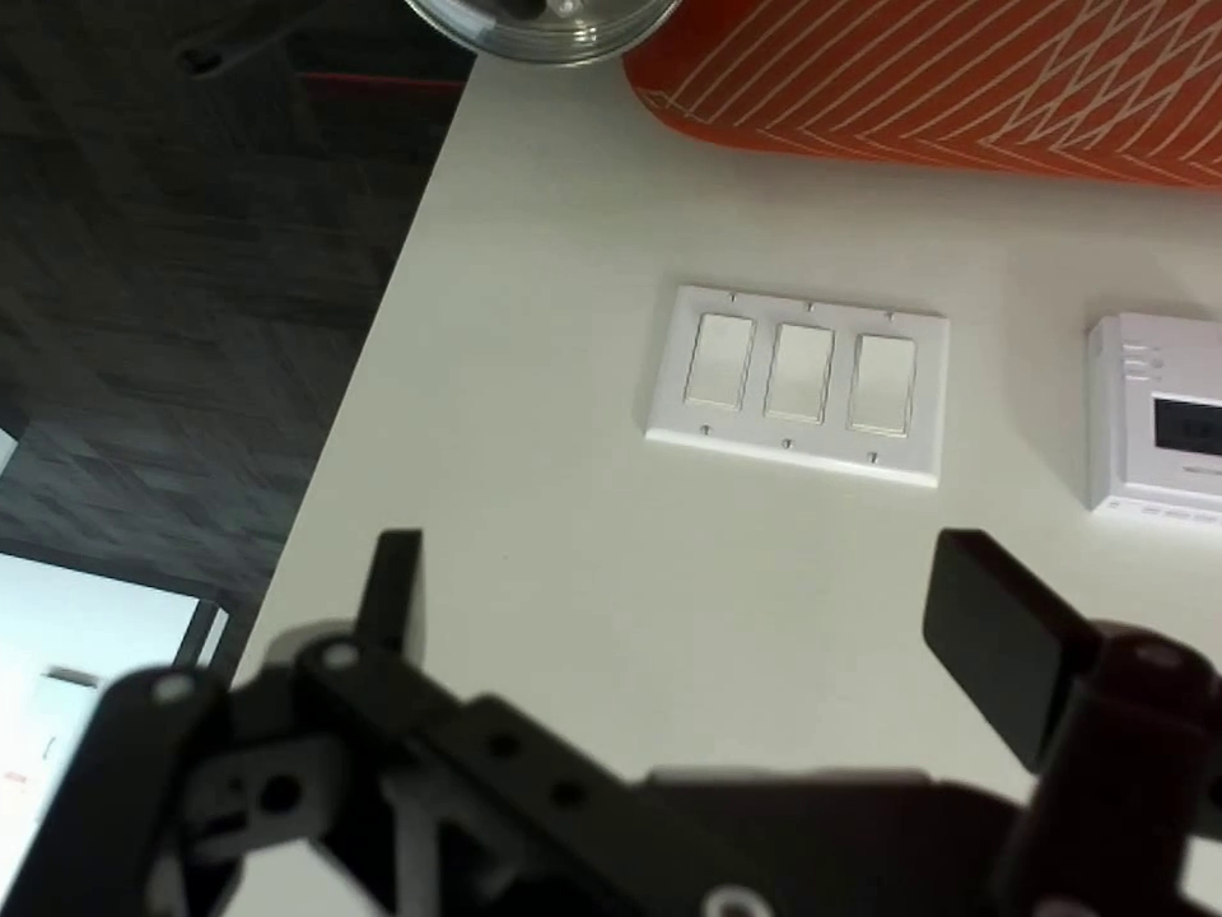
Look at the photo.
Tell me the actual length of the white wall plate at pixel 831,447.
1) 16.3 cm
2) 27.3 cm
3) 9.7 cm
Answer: 1
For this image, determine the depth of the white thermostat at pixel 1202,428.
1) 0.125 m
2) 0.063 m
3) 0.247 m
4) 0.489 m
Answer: 4
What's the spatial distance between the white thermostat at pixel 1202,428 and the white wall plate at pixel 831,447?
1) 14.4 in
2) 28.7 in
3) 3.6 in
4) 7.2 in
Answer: 4
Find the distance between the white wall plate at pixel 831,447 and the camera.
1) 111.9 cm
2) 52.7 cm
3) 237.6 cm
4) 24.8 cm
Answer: 2
